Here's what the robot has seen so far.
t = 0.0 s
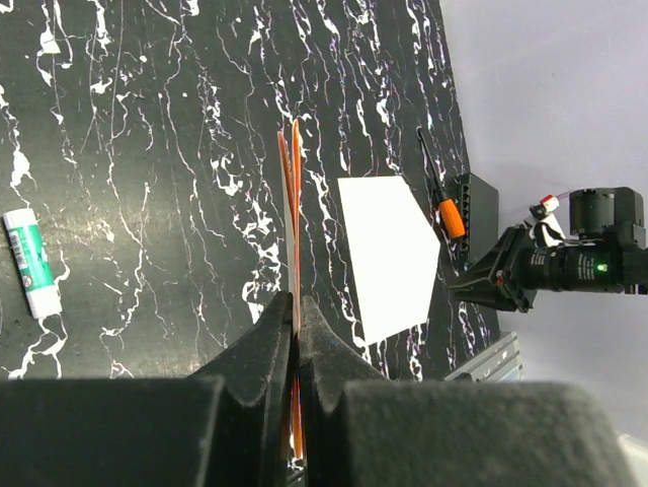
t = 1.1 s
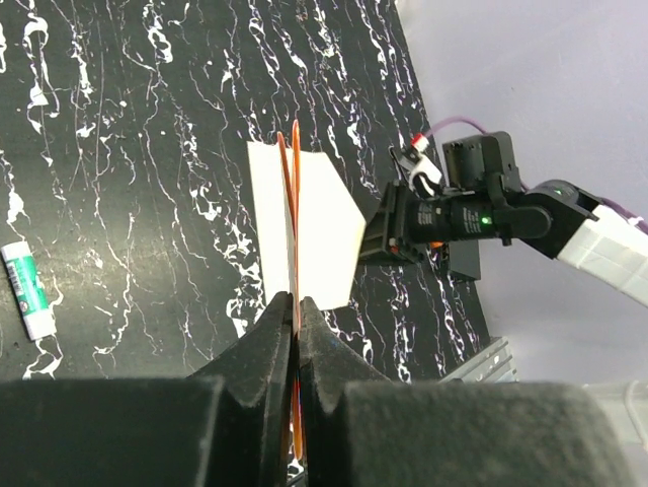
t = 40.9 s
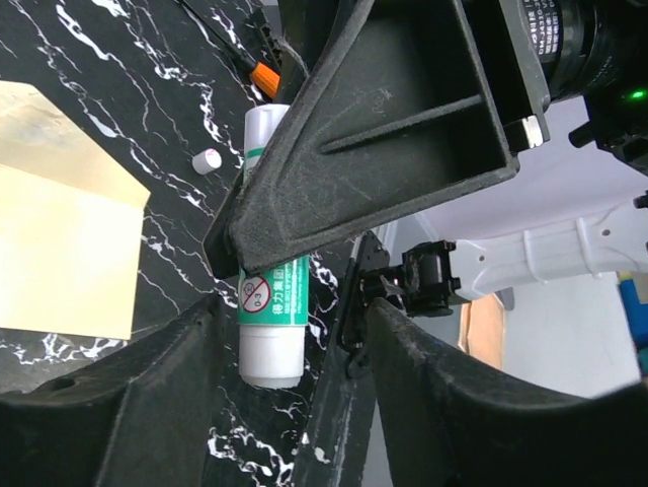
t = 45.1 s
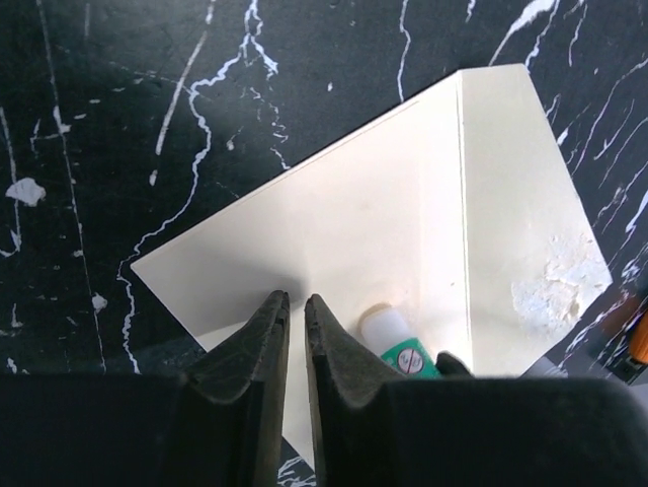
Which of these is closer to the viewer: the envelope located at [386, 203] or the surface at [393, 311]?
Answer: The envelope located at [386, 203]
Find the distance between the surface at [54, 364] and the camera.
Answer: About 117 mm
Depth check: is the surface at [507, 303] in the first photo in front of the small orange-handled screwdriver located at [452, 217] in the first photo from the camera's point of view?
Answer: Yes
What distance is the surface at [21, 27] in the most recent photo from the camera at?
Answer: About 74 mm
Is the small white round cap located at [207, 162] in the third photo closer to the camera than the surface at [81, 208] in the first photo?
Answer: No
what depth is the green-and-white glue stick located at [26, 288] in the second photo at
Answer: About 342 mm
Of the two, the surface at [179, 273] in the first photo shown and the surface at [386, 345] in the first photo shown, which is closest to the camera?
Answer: The surface at [179, 273] in the first photo shown
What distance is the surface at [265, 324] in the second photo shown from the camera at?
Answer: About 110 mm
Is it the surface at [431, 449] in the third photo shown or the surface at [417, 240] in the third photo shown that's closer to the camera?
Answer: The surface at [431, 449] in the third photo shown
